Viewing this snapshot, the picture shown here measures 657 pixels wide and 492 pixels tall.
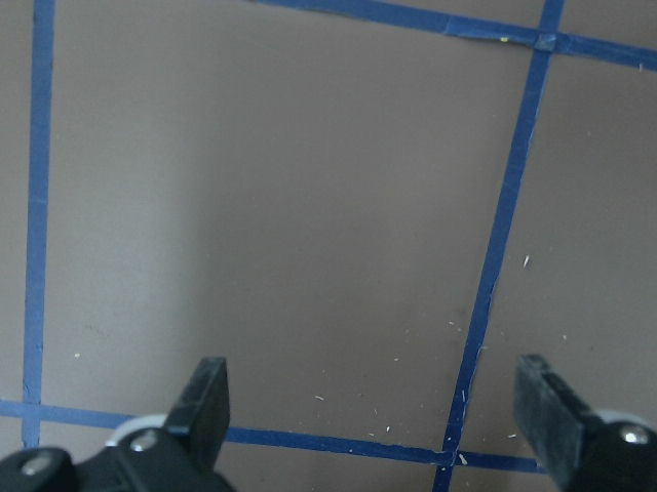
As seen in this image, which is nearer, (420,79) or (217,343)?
(420,79)

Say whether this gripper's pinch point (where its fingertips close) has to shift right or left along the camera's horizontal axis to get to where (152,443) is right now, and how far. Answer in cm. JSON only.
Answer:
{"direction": "left", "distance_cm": 4.9}

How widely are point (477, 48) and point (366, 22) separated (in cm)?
5.7

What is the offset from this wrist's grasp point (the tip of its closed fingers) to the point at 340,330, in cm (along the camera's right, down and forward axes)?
(-0.9, 0.9, 10.6)

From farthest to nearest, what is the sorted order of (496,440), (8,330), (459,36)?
(496,440), (8,330), (459,36)

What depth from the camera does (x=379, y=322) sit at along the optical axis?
26.5cm

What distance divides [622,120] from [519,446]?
7.58 inches

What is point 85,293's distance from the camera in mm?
256

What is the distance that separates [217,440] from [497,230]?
0.18 m

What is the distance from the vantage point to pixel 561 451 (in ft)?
0.36

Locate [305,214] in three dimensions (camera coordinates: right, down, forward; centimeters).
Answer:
(-1.6, -1.6, 25.2)

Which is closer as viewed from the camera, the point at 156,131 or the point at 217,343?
the point at 156,131

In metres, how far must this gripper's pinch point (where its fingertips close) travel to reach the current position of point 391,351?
0.11

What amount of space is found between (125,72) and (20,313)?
0.460 feet

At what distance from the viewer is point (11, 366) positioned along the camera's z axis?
26.2 centimetres

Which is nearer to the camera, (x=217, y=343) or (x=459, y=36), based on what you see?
(x=459, y=36)

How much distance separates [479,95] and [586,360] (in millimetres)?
162

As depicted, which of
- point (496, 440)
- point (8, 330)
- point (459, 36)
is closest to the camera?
point (459, 36)

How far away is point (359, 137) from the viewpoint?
0.24m

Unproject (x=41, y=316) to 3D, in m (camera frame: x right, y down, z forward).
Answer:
(-0.159, 0.038, 0.257)

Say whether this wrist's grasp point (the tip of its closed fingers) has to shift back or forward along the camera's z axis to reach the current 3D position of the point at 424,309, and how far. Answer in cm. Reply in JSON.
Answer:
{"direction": "forward", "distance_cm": 10.6}

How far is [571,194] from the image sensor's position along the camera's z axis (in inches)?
10.03

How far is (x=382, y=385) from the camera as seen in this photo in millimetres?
273

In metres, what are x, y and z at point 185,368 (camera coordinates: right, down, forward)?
(-0.084, 0.069, 0.266)

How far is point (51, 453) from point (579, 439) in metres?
0.11

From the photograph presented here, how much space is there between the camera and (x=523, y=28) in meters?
0.24

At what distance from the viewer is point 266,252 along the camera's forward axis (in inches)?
10.04
